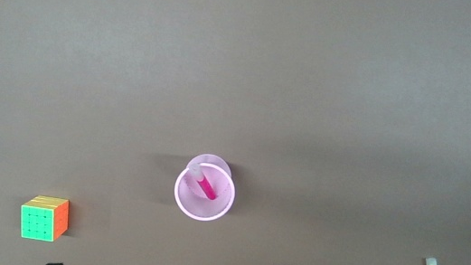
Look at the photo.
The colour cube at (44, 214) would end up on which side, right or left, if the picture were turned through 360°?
left
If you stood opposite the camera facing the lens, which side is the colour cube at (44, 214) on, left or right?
right
